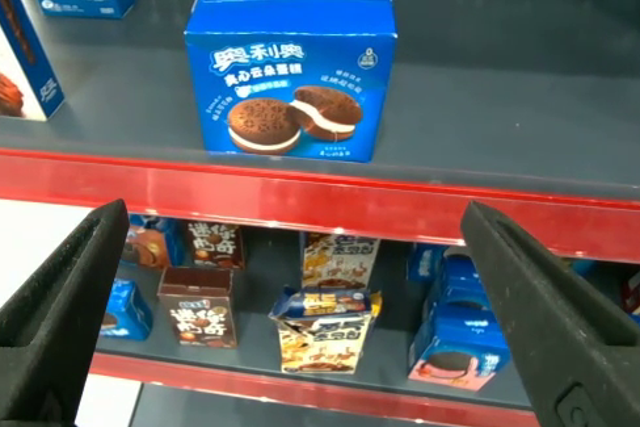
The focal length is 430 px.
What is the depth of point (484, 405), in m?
0.548
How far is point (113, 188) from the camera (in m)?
0.290
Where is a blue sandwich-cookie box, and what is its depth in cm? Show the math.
Pixel: (290, 76)
Opposite edges: (192, 80), (390, 80)
Span in pixels = 390 - 192 = 198 px
Real span ≈ 10.5 cm
Distance from the camera = focal length × real span / span in pixels = 430 × 10.5 / 198 = 22.8 cm
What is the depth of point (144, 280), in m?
0.691
